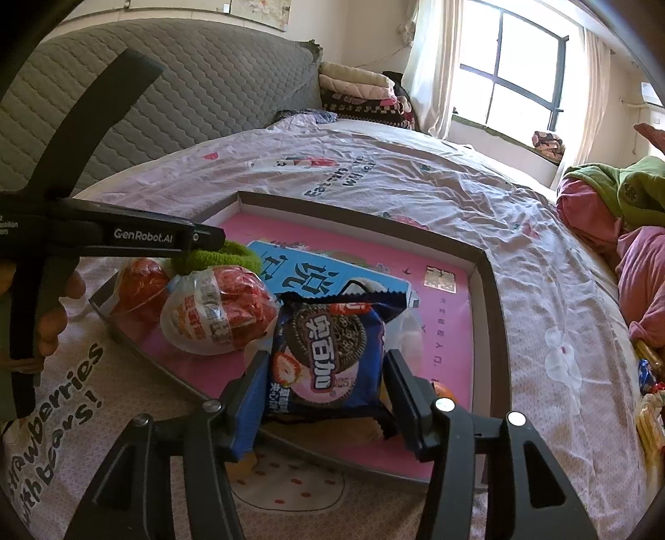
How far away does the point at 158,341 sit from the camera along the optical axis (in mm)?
158

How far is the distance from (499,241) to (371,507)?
14.64 inches

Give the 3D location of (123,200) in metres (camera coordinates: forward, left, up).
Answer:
(0.330, 0.379, 0.166)

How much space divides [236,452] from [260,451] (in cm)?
6.6

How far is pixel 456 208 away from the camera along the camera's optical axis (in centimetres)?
38.8

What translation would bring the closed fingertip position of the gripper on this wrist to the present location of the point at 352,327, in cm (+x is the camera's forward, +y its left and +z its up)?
(-1.6, -0.9, 2.0)

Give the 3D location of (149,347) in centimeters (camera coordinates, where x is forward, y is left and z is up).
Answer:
(15.3, 13.6, -4.3)

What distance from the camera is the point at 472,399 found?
0.463 feet

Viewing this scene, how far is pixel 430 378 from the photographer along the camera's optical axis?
0.154 meters

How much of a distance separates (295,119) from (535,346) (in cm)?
94.1

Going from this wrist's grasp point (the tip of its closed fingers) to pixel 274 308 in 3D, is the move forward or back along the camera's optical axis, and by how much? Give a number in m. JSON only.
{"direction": "forward", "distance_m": 0.032}

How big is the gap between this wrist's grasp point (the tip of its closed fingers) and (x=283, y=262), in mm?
133

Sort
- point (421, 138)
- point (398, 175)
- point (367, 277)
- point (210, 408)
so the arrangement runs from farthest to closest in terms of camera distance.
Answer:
point (421, 138), point (398, 175), point (367, 277), point (210, 408)

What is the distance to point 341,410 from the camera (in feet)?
0.311

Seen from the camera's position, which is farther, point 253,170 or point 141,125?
point 141,125

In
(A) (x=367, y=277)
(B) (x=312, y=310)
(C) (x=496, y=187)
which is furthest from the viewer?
(C) (x=496, y=187)

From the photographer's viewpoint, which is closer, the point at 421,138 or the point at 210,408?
the point at 210,408

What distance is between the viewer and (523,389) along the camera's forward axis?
0.483ft

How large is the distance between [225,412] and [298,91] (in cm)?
159.5

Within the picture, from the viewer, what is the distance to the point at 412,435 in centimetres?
7.0

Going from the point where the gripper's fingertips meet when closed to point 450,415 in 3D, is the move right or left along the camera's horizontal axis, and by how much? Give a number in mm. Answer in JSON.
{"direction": "right", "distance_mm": 37}

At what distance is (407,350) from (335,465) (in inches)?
2.78

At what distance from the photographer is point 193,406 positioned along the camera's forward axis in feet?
0.426

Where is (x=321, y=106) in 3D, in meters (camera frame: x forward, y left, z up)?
(1.444, 0.064, 1.285)

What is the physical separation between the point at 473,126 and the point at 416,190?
2.415m

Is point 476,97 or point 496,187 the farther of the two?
point 476,97

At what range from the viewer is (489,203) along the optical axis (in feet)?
1.389
